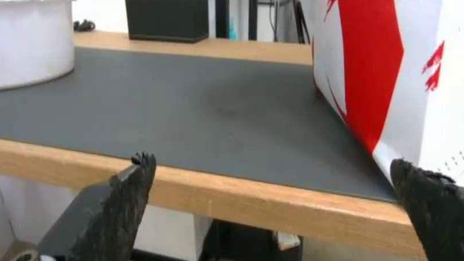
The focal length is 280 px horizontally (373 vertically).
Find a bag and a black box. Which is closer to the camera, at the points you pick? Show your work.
Bag: pixel (417, 37), depth ≈ 17.1 cm
Black box: pixel (159, 16), depth ≈ 75.3 cm
Comparison: 17.1 < 75.3
Closer to the camera: bag
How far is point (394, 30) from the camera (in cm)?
18.1
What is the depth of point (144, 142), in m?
0.275
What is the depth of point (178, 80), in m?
0.454
